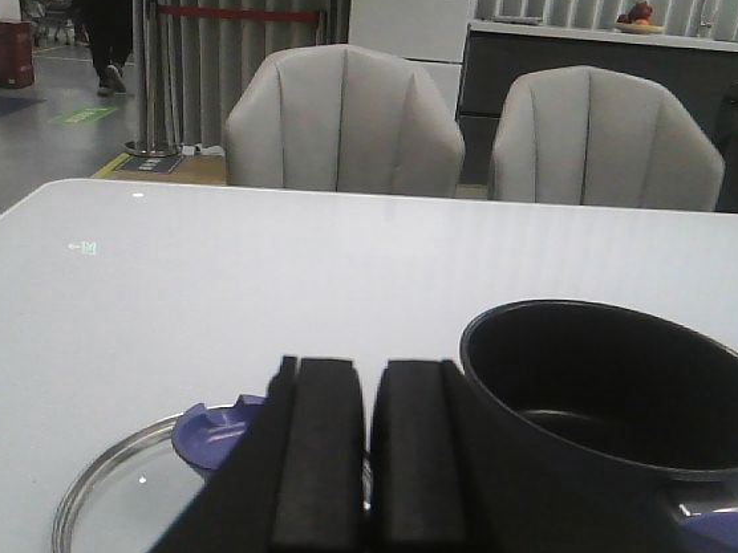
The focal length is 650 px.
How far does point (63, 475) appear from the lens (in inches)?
14.66

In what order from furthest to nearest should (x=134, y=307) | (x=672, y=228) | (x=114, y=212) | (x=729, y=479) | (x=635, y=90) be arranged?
(x=635, y=90) > (x=672, y=228) > (x=114, y=212) > (x=134, y=307) > (x=729, y=479)

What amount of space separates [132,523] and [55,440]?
0.09 m

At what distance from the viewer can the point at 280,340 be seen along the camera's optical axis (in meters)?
0.53

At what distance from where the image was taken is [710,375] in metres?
0.38

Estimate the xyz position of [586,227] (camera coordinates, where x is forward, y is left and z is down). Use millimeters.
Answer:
(856, -286, -65)

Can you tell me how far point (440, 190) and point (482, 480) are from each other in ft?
4.00

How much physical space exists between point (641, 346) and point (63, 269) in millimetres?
499

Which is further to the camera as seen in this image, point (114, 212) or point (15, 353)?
point (114, 212)

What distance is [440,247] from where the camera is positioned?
743 millimetres

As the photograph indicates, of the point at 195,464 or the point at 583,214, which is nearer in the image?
the point at 195,464

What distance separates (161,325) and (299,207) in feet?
1.11

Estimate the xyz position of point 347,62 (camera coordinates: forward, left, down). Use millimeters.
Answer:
(1322, 45, -439)

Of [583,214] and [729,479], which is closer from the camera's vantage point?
[729,479]

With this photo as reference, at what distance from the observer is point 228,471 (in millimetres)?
81

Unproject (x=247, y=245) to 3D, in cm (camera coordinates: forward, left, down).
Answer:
(70.0, 13.1, -3.3)

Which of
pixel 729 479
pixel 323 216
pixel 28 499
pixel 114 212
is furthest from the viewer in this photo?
pixel 323 216

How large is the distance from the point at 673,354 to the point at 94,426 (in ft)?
1.17

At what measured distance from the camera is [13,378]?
452mm

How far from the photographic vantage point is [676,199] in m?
1.31

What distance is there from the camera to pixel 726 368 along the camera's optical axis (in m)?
0.37

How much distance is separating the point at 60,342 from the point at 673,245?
692mm

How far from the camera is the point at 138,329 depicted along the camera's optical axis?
52.4cm
